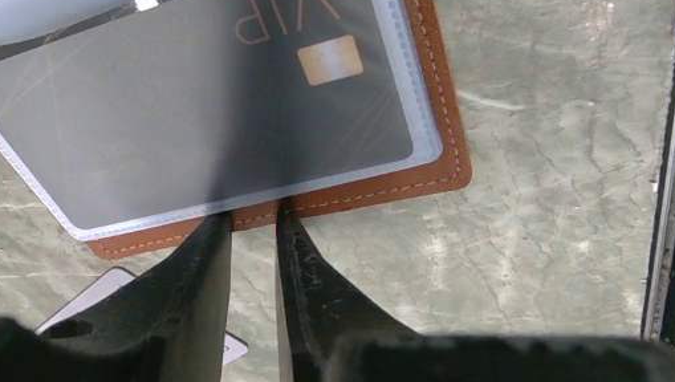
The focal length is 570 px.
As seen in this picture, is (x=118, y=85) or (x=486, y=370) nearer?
(x=486, y=370)

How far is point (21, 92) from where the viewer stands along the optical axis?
0.112m

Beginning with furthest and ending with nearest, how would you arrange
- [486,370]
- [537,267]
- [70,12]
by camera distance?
[537,267]
[70,12]
[486,370]

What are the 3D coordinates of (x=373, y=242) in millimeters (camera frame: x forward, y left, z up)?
(158, -9, -14)

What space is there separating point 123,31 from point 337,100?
0.143 ft

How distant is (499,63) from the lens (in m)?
0.122

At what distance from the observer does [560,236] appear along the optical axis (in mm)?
156

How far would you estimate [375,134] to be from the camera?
4.72 inches

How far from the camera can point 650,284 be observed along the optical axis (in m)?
0.168

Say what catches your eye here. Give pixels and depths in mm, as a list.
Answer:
- black VIP card (220, 85): 112 mm
- brown leather card holder (439, 98): 122 mm

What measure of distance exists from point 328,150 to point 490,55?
0.127ft

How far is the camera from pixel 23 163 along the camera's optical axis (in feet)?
0.409

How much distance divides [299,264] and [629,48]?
0.080 m

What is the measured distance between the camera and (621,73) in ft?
0.407

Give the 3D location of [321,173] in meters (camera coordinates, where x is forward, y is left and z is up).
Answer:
(0.126, 0.004, 0.004)

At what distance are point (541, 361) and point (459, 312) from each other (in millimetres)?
147

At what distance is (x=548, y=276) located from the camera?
6.55 inches

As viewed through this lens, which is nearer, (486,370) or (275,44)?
(486,370)
